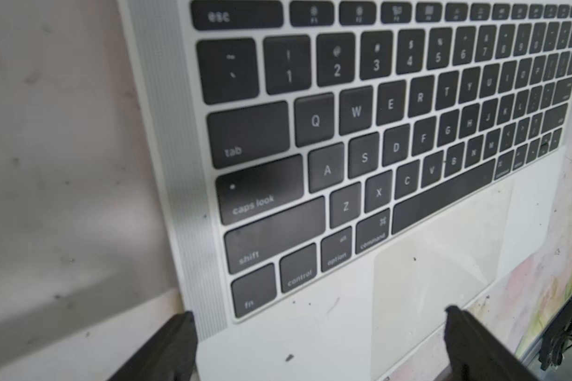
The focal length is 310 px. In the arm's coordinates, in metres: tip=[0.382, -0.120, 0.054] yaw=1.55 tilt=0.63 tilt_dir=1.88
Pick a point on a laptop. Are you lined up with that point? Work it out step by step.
Laptop: pixel (361, 29)
Where the gripper would land if lowered straight down: (280, 281)
Error right in the picture ≈ 0.031 m
Error up in the picture ≈ 0.083 m
Picture right, in the arm's axes = (cos(yaw), sin(yaw)) = (cos(1.55), sin(1.55)) = (0.021, 1.000)
Picture up, in the arm's axes = (-sin(yaw), cos(yaw)) = (-1.000, 0.021)
Move = error right × picture right + error up × picture up = 0.031 × (0.021, 1.000) + 0.083 × (-1.000, 0.021) = (-0.082, 0.033) m
Goal = tip + move = (0.382, -0.120) + (-0.082, 0.033) = (0.300, -0.087) m
Distance to move = √((-0.082)² + 0.033²) = 0.088 m
Lined up (within 0.02 m)? 0.088 ≥ 0.02, so no
